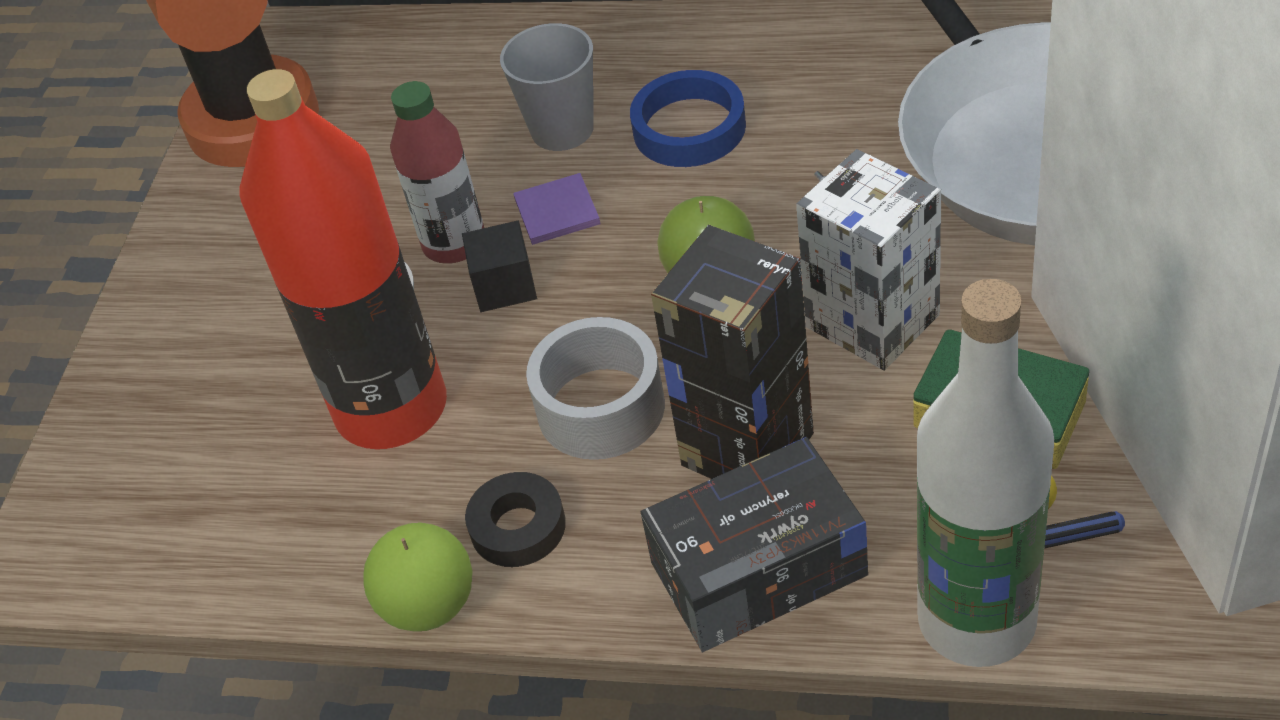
**Wider than 30 millimetres? I mean the bottle at (339, 270). Answer in JSON.**
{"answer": true}

**I'm wondering how far the bottle at (339, 270) is from the box at (734, 351). [mm] Answer in JSON.**
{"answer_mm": 267}

**Tell me if the box at (734, 351) is wider than 40 millimetres. Answer in JSON.**
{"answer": true}

